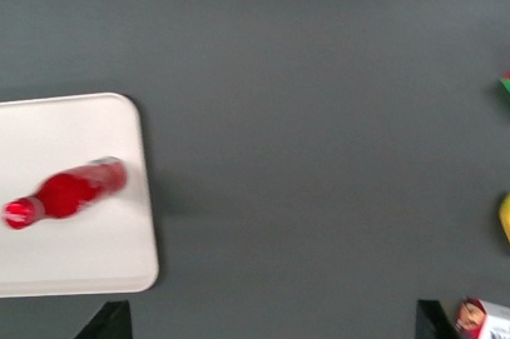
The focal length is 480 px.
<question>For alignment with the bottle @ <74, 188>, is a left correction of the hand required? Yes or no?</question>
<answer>yes</answer>
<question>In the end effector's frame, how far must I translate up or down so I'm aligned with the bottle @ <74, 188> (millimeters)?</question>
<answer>down: 33</answer>
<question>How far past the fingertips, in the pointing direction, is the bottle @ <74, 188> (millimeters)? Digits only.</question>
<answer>325</answer>
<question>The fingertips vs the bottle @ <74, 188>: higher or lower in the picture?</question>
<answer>lower</answer>
